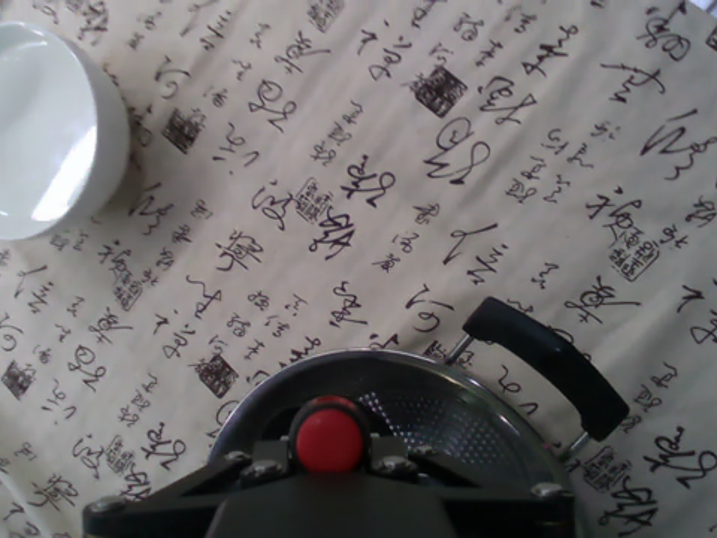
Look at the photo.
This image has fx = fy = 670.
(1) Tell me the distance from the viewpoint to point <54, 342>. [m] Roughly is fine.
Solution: roughly 0.66 metres
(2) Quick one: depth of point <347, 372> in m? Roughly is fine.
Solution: roughly 0.46 metres
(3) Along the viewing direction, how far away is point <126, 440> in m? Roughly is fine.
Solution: roughly 0.64 metres
